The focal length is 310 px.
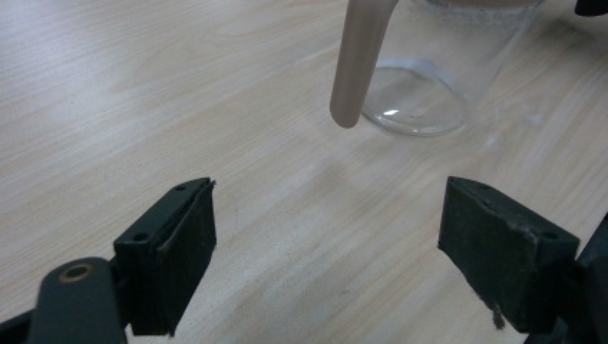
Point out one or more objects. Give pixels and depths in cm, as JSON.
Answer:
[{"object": "jar", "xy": [430, 79], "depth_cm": 20.2}]

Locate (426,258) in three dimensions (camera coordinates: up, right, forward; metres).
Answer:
(-0.039, 0.055, 0.140)

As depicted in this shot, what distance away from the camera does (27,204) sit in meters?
0.148

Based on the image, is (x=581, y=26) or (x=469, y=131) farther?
(x=581, y=26)

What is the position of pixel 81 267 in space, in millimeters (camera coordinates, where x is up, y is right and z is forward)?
(-19, -45, 63)

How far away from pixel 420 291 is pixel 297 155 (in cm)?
9.0

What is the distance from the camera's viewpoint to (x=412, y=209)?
15.5cm

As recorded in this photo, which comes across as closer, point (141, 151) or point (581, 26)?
point (141, 151)

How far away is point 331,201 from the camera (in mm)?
156

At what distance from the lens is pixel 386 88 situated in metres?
0.208

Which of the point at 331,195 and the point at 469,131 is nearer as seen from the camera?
the point at 331,195

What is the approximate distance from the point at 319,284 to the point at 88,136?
151 mm

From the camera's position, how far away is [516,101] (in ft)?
0.681

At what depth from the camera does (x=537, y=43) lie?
25.3 centimetres

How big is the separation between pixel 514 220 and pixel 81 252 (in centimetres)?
16.1

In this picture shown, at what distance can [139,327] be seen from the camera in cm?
6.7

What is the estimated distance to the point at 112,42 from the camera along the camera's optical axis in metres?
0.230

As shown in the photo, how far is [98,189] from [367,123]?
0.495ft
